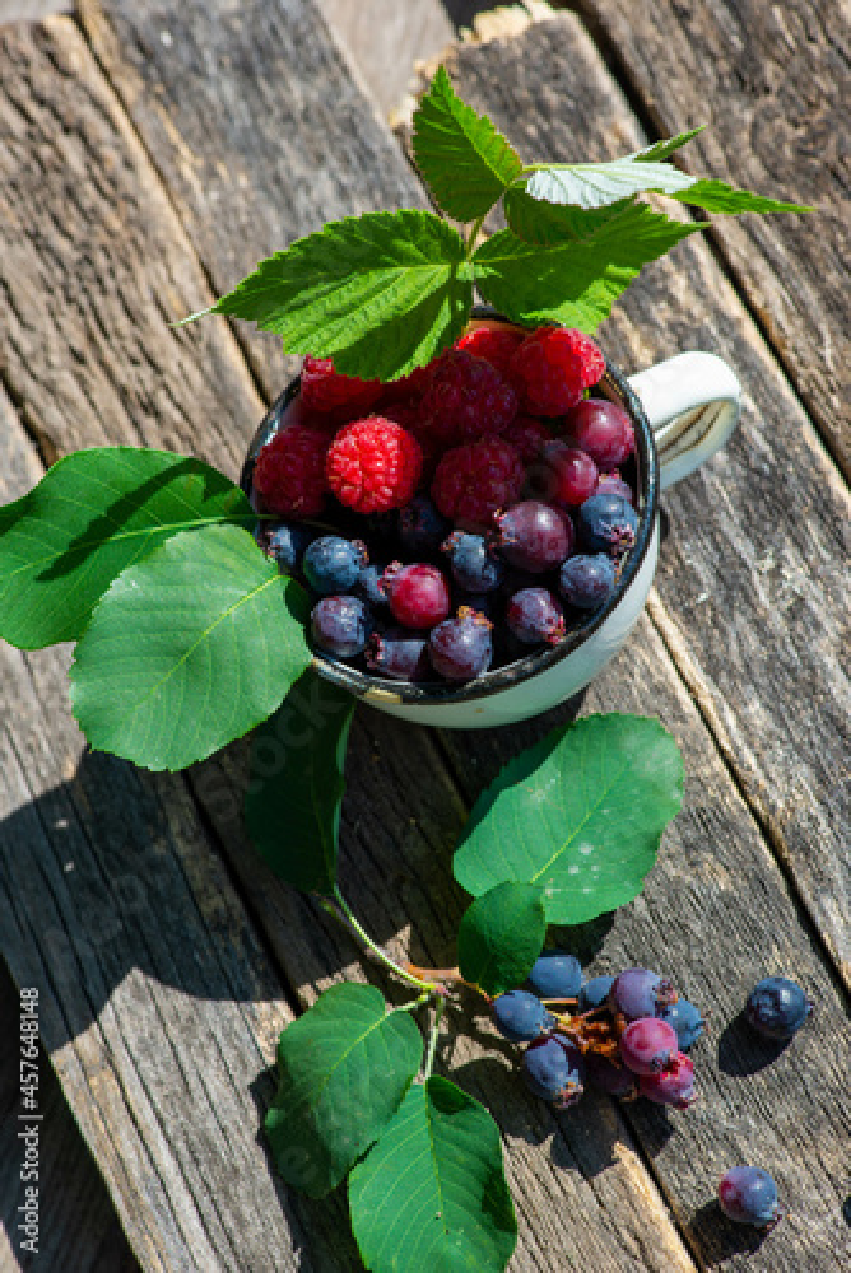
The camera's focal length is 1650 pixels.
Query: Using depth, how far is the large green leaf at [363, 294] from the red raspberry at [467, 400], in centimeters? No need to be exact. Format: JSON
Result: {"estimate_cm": 3}
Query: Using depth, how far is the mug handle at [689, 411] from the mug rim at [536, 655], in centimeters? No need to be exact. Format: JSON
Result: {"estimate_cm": 7}
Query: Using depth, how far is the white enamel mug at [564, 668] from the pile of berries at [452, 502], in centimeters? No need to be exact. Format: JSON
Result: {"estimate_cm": 5}
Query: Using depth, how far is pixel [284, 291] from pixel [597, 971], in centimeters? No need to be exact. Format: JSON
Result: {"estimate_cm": 18}
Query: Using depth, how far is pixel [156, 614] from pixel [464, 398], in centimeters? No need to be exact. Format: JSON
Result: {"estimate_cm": 8}
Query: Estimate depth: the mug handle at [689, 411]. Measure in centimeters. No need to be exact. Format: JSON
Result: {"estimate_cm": 35}
